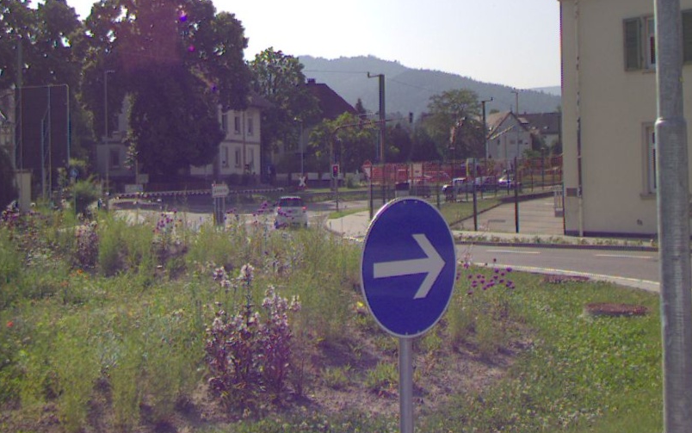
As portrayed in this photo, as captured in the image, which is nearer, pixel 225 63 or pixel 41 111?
pixel 41 111

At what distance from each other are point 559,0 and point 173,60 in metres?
47.0

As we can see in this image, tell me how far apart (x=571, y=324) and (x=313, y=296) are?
10.8ft

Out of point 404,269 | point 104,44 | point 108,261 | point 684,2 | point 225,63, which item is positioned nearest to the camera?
point 404,269

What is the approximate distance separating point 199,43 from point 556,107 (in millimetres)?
47648

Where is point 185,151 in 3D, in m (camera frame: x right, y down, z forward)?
(-13.95, -5.44, 71.89)

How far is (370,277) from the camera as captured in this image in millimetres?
3744

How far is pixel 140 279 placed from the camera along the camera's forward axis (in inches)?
450

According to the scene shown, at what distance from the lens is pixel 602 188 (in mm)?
30691

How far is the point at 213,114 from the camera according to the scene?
74.7 metres

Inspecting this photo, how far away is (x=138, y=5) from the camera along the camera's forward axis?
68.9 metres

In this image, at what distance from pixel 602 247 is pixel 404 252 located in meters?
18.2

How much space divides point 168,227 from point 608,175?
20568 millimetres

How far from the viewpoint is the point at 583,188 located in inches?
1225

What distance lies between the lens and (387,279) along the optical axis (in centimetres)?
381

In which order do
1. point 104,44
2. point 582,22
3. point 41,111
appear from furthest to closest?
point 104,44 > point 41,111 > point 582,22

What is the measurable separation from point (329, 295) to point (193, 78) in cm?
7134

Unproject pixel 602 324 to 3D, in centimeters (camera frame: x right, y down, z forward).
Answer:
(251, 102, 894)

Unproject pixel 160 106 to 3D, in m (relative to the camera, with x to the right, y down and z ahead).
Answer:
(-16.09, -9.09, 71.39)

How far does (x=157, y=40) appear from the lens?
68.2m

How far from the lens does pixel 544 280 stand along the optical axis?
1272cm

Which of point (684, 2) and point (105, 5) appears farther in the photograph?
point (105, 5)

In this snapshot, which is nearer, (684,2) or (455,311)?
(455,311)
